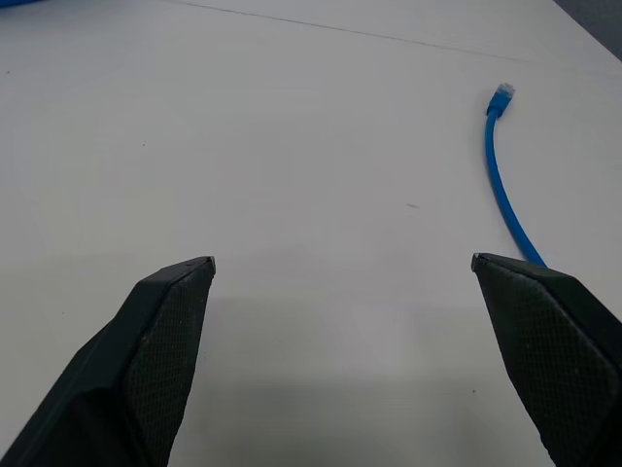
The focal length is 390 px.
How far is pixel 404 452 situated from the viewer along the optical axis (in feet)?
0.33

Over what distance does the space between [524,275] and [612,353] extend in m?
0.02

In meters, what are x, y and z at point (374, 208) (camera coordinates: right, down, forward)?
(0.030, -0.011, 0.168)

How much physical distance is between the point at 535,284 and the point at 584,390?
0.02 metres

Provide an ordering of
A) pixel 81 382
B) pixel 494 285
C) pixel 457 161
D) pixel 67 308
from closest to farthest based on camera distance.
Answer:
pixel 81 382 < pixel 494 285 < pixel 67 308 < pixel 457 161

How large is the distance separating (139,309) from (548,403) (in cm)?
7.7

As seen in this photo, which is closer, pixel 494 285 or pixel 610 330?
pixel 610 330

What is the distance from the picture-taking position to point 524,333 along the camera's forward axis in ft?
0.26

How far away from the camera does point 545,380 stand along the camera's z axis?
72 millimetres

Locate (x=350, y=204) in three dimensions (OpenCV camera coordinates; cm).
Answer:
(1.9, -1.2, 16.7)

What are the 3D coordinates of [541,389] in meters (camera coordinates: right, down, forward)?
(0.045, 0.030, 0.073)

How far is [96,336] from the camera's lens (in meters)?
0.07

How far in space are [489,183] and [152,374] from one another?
0.18 metres

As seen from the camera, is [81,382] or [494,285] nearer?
[81,382]

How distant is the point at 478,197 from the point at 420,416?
0.11 meters

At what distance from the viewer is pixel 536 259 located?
16.2 cm

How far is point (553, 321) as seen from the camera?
0.228 feet

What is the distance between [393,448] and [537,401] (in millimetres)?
44

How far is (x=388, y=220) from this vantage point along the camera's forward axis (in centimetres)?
16.5

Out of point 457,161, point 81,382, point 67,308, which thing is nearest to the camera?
point 81,382

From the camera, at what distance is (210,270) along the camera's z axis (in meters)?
0.10

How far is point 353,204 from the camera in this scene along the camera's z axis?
16.8 centimetres
